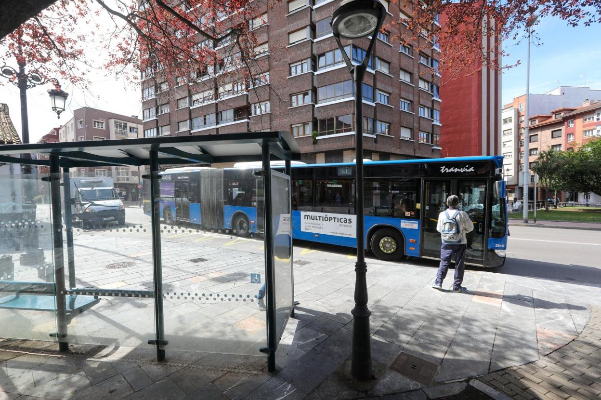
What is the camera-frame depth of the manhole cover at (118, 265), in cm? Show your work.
Edges: (105, 267), (135, 263)
Actual size across the view ~ 36.9 cm
Size in pixels = sqrt((135 - 105)**2 + (267 - 263)**2) = 30 px
Focal length ~ 290 px
Distance = focal length * actual size / size in pixels = 290 * 36.9 / 30 = 356.7 cm
